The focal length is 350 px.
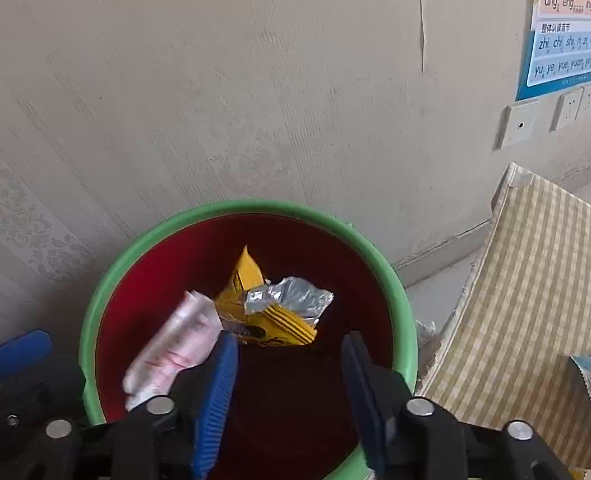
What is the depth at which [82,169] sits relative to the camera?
0.935ft

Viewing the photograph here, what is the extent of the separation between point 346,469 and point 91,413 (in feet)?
0.594

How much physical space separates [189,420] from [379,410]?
0.151ft

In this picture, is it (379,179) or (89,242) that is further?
(379,179)

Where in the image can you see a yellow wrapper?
(265, 317)

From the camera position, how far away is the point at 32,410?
9.2cm

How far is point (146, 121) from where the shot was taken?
280 millimetres

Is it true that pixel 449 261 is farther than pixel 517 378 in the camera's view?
Yes

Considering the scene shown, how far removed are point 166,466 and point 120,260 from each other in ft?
0.774

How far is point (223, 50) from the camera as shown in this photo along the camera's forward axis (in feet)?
0.850

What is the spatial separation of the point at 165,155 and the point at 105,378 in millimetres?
213

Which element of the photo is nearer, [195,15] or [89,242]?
[195,15]

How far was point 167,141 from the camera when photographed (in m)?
0.304

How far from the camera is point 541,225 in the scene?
0.241m

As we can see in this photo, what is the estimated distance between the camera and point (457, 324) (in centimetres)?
21.4

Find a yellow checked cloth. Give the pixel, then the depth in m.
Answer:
(568, 284), 0.208 m

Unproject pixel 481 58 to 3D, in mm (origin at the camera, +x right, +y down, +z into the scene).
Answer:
(237, -235, 348)

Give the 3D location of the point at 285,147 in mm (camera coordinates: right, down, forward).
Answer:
(-10, -101, 364)

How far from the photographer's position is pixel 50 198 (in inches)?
11.35
